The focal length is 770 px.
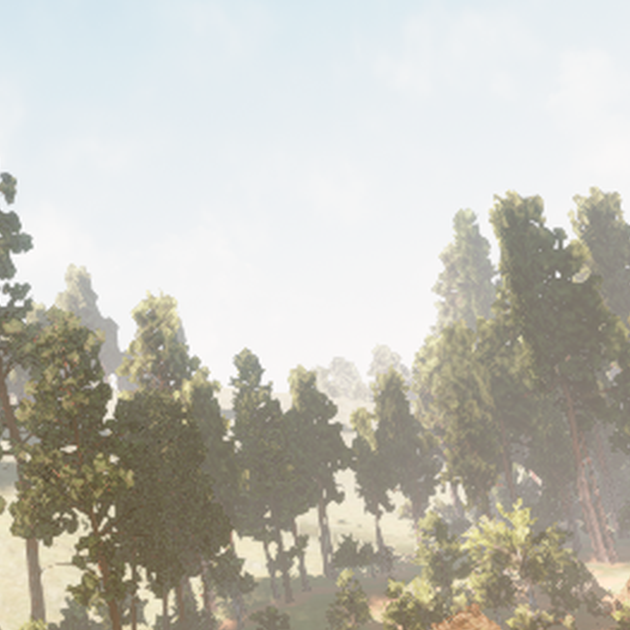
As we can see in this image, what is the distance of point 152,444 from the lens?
7671 cm

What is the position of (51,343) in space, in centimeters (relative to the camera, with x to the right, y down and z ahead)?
(-2361, 286, 6459)

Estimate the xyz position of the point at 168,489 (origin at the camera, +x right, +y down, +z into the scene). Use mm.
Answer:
(-14607, 17316, 72151)

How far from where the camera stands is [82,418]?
6672cm

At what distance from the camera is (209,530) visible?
7489cm

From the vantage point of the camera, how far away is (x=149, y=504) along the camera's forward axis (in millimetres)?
68623

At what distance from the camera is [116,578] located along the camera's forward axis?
5699cm

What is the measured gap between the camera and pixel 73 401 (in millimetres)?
63164

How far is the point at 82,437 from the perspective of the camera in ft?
218

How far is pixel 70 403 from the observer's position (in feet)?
209

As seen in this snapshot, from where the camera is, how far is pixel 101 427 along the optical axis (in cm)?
6477

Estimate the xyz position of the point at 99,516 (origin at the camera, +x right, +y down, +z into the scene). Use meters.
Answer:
(-18.61, 17.40, 62.14)
